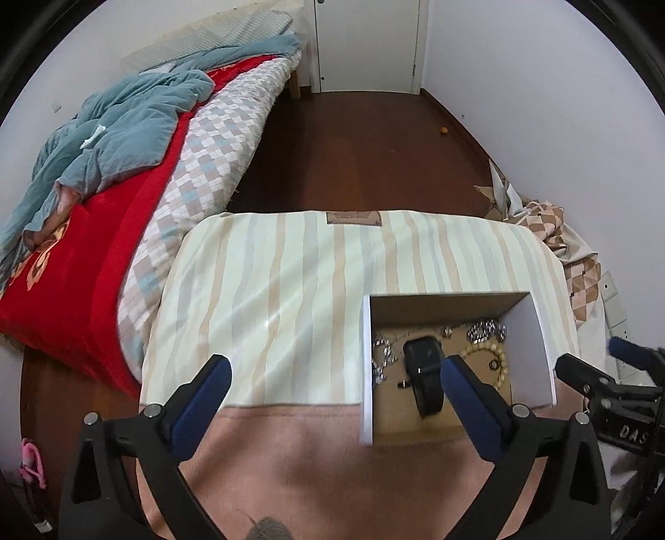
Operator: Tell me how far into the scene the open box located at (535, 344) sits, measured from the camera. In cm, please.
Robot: The camera is 18.8 cm from the open box located at (535, 344).
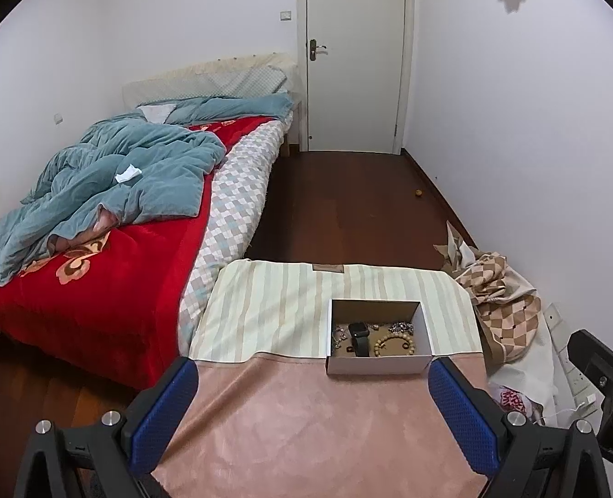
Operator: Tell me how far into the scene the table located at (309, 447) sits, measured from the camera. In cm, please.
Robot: The camera is 35.6 cm from the table located at (309, 447).
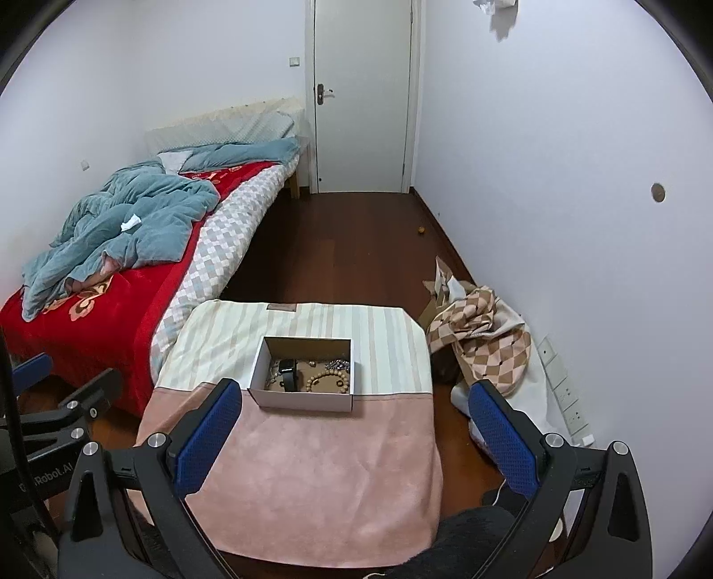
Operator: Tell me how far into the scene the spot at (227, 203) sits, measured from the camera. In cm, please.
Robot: The camera is 109.4 cm from the spot at (227, 203).
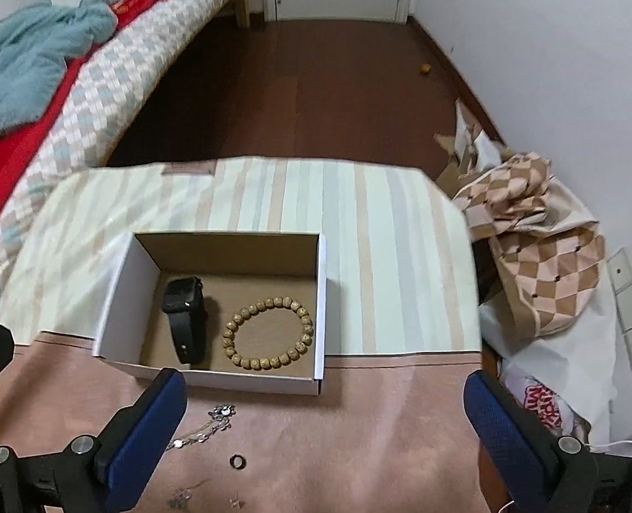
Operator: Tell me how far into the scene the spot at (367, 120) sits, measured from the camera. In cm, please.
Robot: The camera is 119.6 cm from the spot at (367, 120).
